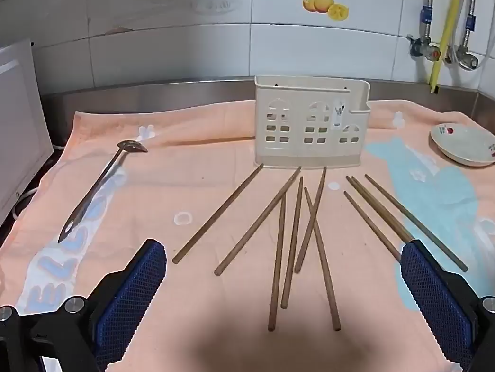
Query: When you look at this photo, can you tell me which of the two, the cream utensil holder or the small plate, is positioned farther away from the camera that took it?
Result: the small plate
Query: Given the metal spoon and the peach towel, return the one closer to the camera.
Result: the peach towel
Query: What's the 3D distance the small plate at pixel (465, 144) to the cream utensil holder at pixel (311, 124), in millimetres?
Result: about 424 mm
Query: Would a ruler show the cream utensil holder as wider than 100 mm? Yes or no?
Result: yes
